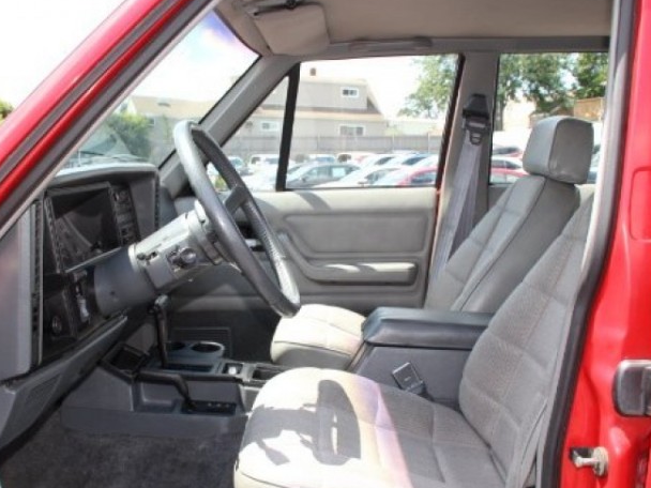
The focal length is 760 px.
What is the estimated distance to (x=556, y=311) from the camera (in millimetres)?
1707

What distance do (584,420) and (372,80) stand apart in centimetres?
245

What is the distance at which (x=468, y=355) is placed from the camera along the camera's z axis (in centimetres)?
225

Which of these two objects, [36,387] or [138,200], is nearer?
[36,387]

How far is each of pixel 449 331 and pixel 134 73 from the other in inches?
51.0

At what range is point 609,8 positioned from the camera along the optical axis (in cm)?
290

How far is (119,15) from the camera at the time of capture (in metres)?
1.34

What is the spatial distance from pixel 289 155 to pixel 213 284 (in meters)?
0.71

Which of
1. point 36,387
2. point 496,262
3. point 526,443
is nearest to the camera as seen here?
point 526,443

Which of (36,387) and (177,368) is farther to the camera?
(177,368)

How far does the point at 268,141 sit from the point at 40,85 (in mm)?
2190

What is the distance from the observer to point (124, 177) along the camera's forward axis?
258cm

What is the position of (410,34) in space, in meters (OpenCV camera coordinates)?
(0.37, -0.90, 3.35)

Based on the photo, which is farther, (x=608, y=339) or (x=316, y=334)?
(x=316, y=334)

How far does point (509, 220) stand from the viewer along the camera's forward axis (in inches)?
104

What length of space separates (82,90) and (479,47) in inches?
97.7

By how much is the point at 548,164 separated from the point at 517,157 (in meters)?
1.30

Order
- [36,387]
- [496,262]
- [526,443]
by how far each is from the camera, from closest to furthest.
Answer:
1. [526,443]
2. [36,387]
3. [496,262]

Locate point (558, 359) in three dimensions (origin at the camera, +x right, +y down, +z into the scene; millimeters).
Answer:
(406, 201, 1328)

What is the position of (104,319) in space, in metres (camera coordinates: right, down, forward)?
(-0.66, 0.23, 2.23)

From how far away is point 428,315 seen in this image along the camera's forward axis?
7.71 feet

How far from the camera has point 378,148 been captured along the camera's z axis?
360cm

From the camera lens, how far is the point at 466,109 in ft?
11.6
